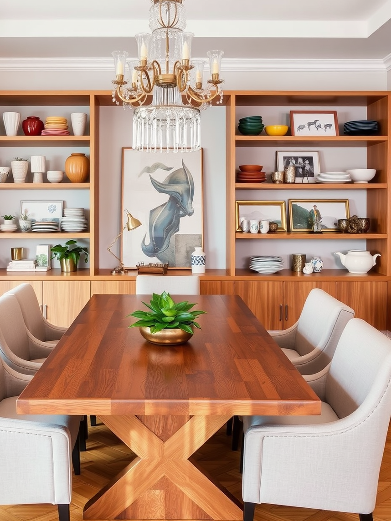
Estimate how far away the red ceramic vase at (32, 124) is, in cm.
433.6
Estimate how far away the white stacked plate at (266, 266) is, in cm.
428.1
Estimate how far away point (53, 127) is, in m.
4.30
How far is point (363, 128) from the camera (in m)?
4.29
